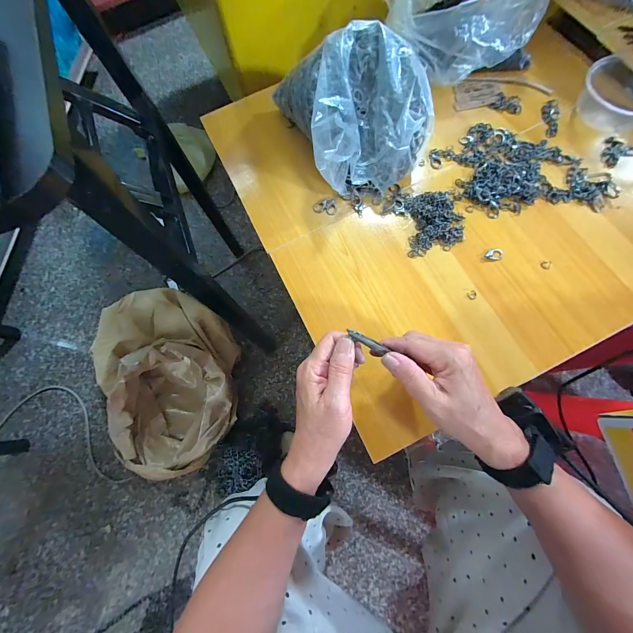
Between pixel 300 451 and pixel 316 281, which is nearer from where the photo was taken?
pixel 300 451

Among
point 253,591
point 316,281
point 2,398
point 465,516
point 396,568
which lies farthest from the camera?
point 2,398

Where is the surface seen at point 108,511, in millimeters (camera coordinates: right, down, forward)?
(-547, 512, 778)

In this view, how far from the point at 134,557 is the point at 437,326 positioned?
945mm

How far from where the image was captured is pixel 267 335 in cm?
89.5

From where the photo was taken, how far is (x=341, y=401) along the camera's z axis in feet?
0.817

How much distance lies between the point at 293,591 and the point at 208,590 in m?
0.106

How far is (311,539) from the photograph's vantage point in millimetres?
435

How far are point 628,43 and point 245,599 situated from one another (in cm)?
85.2

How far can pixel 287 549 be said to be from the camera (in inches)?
10.60

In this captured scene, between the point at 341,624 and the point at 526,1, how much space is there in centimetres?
84.2

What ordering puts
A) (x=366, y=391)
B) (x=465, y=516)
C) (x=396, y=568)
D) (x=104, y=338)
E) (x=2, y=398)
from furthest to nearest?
(x=2, y=398), (x=104, y=338), (x=396, y=568), (x=465, y=516), (x=366, y=391)

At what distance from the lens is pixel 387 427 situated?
0.333 metres

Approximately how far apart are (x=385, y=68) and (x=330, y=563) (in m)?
0.970

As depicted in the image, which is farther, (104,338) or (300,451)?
(104,338)

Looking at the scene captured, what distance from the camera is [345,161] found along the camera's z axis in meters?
0.383

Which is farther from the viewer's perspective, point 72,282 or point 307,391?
point 72,282

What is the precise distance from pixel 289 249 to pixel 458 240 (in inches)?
8.94

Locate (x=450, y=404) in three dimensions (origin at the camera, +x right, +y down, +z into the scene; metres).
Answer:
(0.112, 0.074, 0.248)

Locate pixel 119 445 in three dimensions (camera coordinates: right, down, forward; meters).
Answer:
(-0.505, 0.330, 0.758)

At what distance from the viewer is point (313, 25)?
1.779 feet

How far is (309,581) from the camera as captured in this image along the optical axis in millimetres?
360

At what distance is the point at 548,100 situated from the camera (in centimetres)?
45.5
